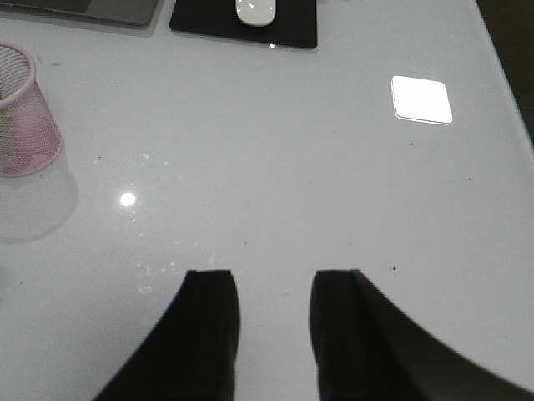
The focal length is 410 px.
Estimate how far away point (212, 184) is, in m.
0.440
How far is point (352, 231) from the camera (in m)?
0.428
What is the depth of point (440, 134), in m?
0.521
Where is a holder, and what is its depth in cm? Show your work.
Position in the image: (25, 113)
Opposite edges: (31, 57), (31, 174)
Span in pixels = 174 − 57 = 117 px
Actual span ≈ 11.6 cm
Depth = focal length × actual span / span in pixels = 410 × 11.6 / 117 = 40.6 cm
